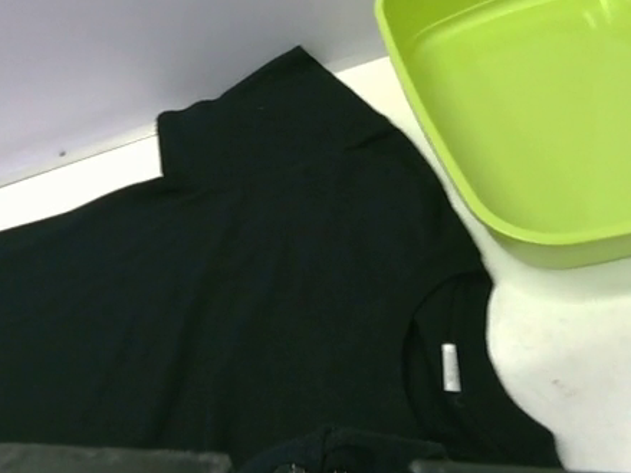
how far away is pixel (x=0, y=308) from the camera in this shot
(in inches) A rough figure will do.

Estimated at 21 inches.

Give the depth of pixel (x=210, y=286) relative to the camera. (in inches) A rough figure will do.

19 inches from the camera.

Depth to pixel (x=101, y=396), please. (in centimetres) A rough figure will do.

I'd estimate 45 centimetres.

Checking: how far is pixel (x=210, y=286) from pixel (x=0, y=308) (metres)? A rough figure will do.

0.22 metres or so.

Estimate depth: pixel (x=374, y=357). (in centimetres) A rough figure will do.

About 40 centimetres from the camera.

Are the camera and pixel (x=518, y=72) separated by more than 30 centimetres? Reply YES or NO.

YES

